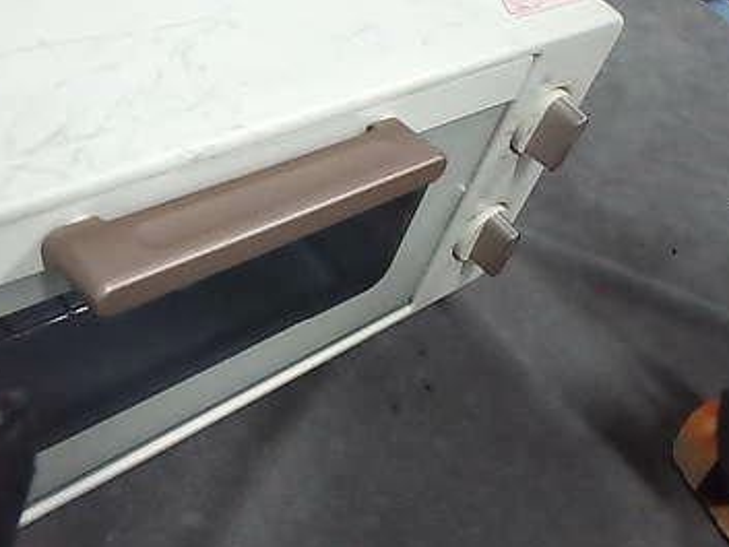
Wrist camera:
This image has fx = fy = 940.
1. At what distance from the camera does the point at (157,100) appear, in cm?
27.4 centimeters
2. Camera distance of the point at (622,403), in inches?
21.3 inches
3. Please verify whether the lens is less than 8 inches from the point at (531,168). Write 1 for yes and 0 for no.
0
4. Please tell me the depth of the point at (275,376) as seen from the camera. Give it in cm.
46.5 centimeters
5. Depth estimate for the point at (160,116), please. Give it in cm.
27.0 centimeters
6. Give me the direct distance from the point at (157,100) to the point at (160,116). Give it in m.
0.008 meters
